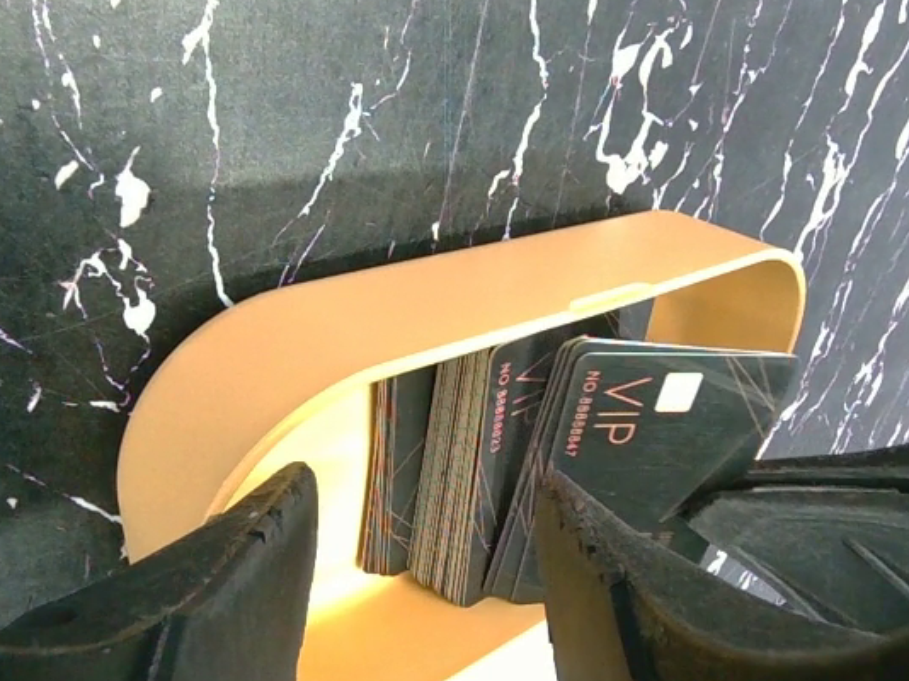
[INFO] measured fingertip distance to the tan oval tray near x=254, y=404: 4.4 cm
